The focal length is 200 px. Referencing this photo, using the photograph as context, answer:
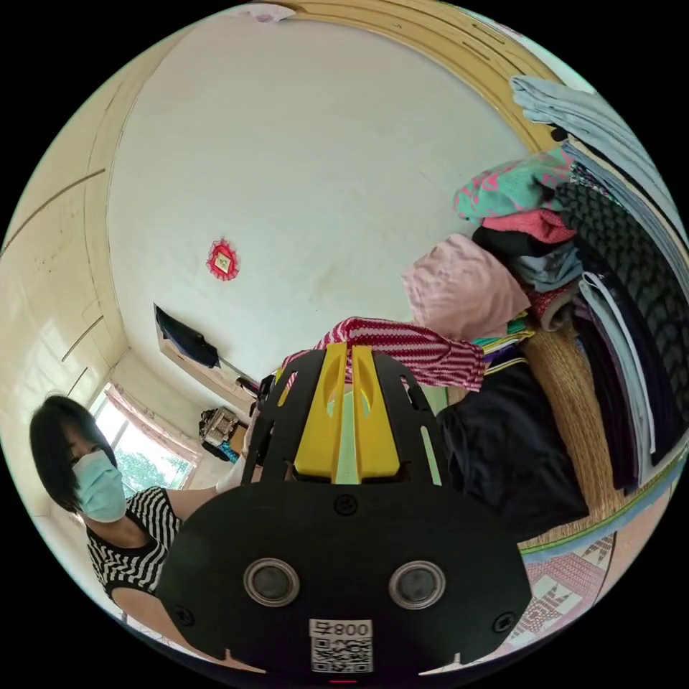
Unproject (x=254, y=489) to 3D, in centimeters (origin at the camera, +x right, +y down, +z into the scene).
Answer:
(-2.6, 4.0, 4.7)

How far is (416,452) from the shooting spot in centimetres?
6.3

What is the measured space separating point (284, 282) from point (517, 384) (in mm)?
861

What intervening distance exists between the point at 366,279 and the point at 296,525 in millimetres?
772

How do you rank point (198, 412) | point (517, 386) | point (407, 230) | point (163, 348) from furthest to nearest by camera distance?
point (198, 412), point (163, 348), point (407, 230), point (517, 386)

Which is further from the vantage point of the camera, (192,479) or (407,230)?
(192,479)

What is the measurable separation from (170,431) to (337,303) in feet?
8.765

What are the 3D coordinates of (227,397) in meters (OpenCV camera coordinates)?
(-1.233, 0.504, 1.921)

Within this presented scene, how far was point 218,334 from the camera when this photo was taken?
3.899ft

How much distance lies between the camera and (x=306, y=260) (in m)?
0.732

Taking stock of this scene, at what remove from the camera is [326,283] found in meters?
0.785

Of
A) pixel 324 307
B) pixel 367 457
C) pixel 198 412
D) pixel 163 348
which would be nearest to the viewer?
pixel 367 457

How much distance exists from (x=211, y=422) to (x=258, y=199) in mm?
2187

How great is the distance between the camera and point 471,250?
37.3cm

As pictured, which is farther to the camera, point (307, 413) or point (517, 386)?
point (517, 386)

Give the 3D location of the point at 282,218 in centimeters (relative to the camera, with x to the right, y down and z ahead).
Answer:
(-22.2, -48.5, 62.7)

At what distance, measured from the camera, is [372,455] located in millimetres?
64

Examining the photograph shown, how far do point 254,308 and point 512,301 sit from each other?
103.1 cm

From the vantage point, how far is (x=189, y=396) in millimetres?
2176

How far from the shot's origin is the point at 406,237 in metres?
0.592

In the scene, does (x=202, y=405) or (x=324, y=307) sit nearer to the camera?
(x=324, y=307)

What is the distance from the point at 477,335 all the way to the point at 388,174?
53.1 centimetres

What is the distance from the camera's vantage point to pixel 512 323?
32.9 cm
